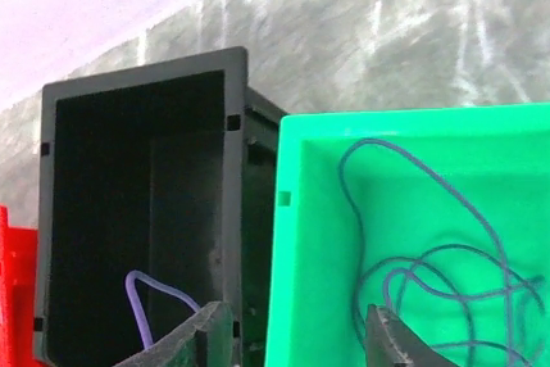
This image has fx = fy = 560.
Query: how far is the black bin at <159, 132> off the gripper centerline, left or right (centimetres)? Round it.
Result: Left 9 cm.
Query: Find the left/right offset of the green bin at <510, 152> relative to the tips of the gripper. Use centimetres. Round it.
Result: Right 8 cm.
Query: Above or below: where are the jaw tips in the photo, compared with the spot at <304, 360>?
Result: Above.
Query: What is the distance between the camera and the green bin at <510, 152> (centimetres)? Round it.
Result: 23 cm.
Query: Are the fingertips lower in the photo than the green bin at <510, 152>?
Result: Yes.
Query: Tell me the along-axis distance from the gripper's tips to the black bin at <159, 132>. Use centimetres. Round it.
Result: 19 cm.
